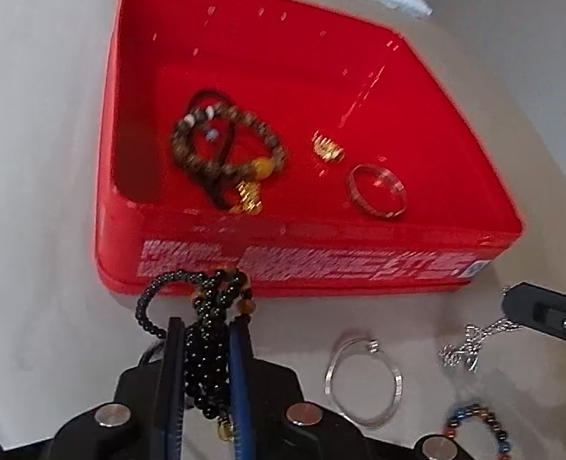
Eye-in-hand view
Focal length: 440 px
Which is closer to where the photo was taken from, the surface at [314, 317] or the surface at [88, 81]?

The surface at [314, 317]

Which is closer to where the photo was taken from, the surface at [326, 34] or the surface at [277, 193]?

The surface at [277, 193]

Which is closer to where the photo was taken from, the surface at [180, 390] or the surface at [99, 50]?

The surface at [180, 390]

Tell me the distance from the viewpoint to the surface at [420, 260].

0.24 metres

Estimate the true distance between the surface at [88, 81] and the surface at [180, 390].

0.26 metres

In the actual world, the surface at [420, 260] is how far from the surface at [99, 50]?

0.27 metres

